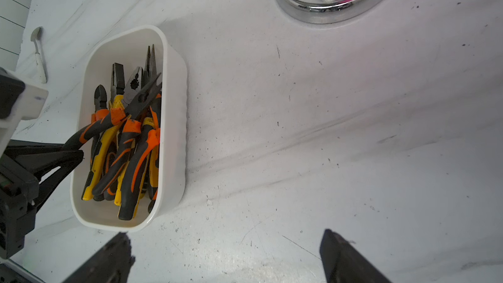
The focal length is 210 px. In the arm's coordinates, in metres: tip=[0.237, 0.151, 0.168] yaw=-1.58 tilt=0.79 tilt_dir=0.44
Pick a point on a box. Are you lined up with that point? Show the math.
Box: pixel (176, 133)
Spot straight below the gripper: (283, 205)
Error right in the picture: about -0.123 m
Error up in the picture: about 0.079 m
Picture right, in the arm's axes = (cos(yaw), sin(yaw)) = (cos(-1.58), sin(-1.58)) = (-0.009, -1.000)
Picture up, in the arm's axes = (-sin(yaw), cos(yaw)) = (1.000, -0.009)
Move = error right * picture right + error up * picture up = -0.123 * (-0.009, -1.000) + 0.079 * (1.000, -0.009) = (0.080, 0.122) m
Goal = tip + move = (0.237, 0.151) + (0.080, 0.122) = (0.317, 0.273) m
Length of the move = sqrt(0.080^2 + 0.122^2) = 0.146 m
Lined up (within 0.02 m)? 0.146 >= 0.02, so no
